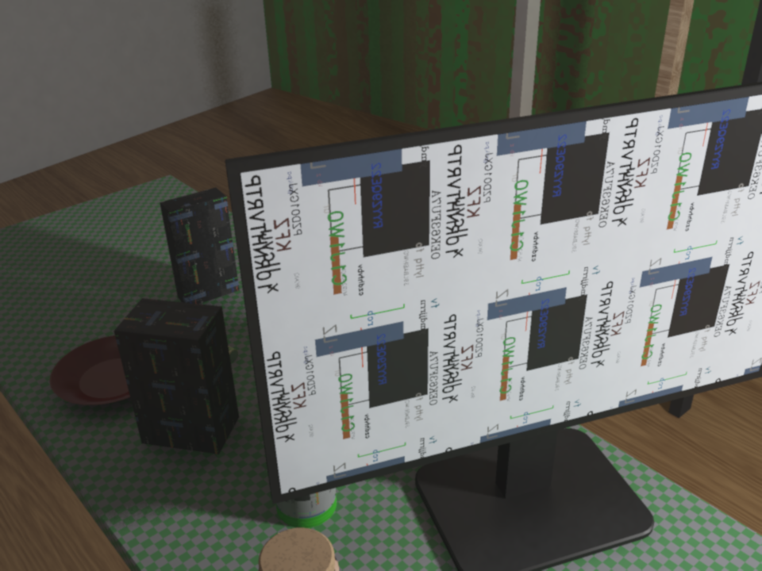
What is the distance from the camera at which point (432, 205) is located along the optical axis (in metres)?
0.625

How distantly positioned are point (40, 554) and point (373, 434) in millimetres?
1507

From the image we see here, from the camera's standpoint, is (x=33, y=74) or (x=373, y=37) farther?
(x=373, y=37)

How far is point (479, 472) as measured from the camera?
34.99 inches

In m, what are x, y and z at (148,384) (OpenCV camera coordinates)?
(-0.265, 0.113, 0.899)

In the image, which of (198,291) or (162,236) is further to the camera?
(162,236)

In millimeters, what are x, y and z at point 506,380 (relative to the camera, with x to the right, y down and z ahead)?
(119, 90, 749)

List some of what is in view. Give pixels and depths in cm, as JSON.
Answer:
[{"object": "box", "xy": [200, 246], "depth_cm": 117.2}]

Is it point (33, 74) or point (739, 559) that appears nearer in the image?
point (739, 559)

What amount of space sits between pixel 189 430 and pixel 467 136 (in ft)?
1.698

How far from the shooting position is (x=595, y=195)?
2.206ft

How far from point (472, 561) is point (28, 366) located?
67.5cm

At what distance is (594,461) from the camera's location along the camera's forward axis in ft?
2.946

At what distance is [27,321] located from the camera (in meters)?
1.186

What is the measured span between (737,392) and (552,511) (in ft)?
5.706

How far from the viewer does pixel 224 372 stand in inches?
36.53

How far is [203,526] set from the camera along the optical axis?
0.845 m

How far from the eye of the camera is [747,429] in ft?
7.235
